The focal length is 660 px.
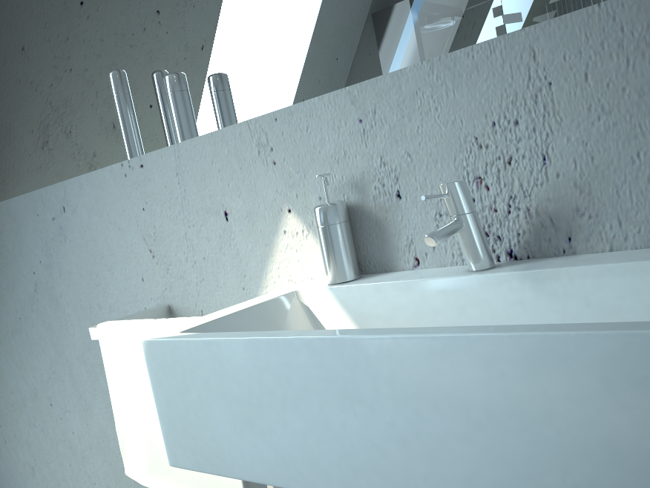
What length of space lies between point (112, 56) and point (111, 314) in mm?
684

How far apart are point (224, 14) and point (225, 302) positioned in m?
0.64

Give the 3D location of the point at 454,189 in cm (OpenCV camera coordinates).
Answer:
(19, -8, 95)

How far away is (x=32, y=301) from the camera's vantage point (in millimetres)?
2041

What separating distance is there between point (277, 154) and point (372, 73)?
0.24 meters

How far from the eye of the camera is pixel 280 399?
2.68ft

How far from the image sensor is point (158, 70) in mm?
1645

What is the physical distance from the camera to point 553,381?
23.1 inches

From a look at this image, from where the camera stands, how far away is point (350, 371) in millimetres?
737

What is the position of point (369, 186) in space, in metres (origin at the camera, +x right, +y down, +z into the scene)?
(0.08, -0.10, 1.16)

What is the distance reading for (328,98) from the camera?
118cm

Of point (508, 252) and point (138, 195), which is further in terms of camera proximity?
point (138, 195)

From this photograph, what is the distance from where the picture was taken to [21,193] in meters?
2.20

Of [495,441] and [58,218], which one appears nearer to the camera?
[495,441]

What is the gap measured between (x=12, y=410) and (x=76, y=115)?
1096 millimetres

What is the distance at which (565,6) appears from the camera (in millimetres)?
1020

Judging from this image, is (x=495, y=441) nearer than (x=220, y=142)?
Yes

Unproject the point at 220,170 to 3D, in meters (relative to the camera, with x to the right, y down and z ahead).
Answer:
(-0.22, -0.16, 1.40)

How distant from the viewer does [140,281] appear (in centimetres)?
166

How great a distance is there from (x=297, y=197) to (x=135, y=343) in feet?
1.49

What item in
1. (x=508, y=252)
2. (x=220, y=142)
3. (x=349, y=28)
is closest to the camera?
(x=508, y=252)

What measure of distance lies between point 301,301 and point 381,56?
481 millimetres

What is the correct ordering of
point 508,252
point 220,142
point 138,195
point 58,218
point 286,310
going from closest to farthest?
point 508,252
point 286,310
point 220,142
point 138,195
point 58,218
